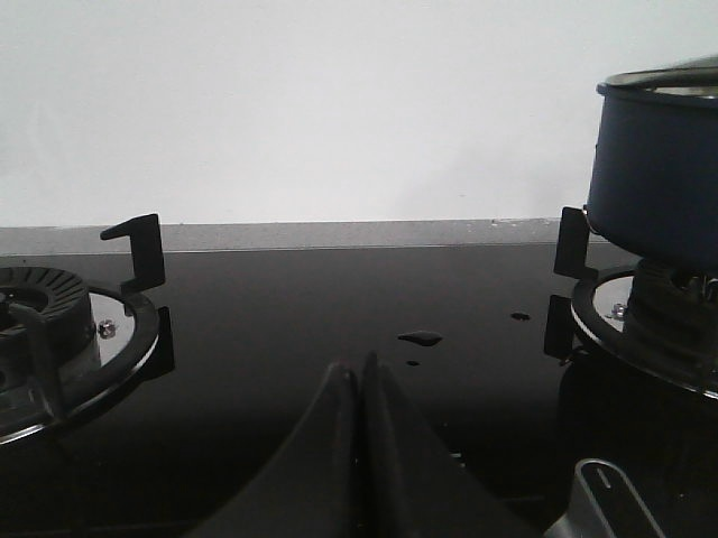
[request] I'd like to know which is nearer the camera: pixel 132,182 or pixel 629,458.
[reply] Pixel 629,458.
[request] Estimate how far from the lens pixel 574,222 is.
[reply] Around 39.0 cm.
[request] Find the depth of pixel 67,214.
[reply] Around 53.8 cm.
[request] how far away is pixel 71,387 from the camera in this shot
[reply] Around 27.5 cm.
